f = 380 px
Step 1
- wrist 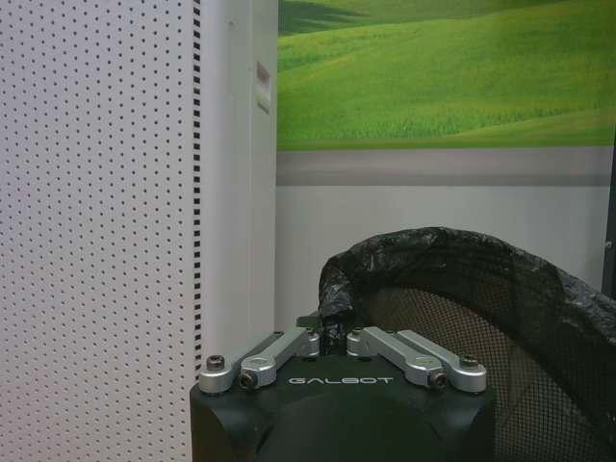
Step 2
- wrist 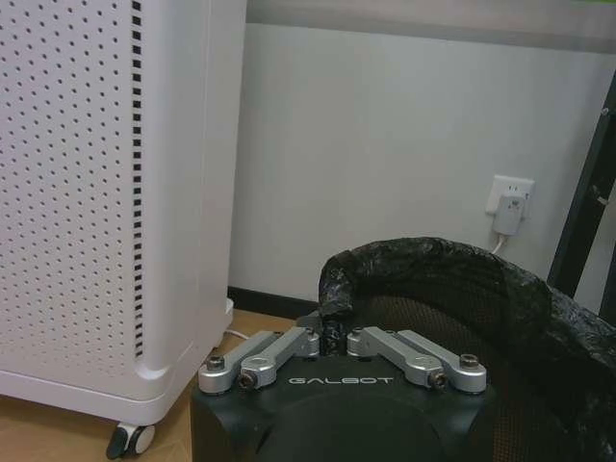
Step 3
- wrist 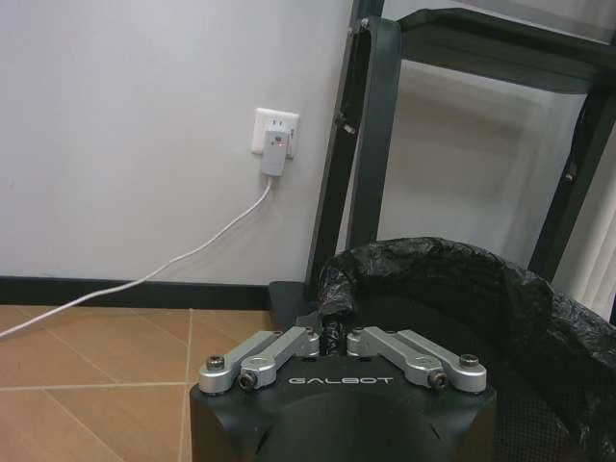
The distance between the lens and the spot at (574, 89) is 28.6 in.
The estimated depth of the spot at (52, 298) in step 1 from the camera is 21.0 in.
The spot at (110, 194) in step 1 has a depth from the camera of 19.7 in.
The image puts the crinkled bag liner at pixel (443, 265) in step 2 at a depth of 10.5 in.
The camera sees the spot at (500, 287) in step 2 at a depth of 10.4 in.
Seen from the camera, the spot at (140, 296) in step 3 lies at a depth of 30.8 in.
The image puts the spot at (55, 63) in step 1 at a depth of 19.8 in.
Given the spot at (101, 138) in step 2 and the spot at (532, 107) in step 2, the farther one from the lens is the spot at (532, 107) in step 2.
